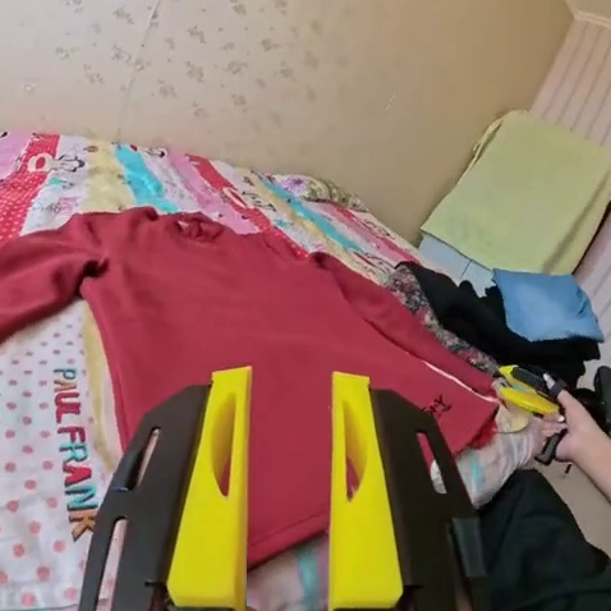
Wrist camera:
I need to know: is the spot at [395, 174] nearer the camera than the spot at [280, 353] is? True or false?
False.
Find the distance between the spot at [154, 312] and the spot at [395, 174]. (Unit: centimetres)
215.7
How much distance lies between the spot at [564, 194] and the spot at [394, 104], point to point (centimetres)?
119.1
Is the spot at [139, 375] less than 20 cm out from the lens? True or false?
False.
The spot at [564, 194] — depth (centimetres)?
196.2
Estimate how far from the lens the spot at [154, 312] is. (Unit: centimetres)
41.9
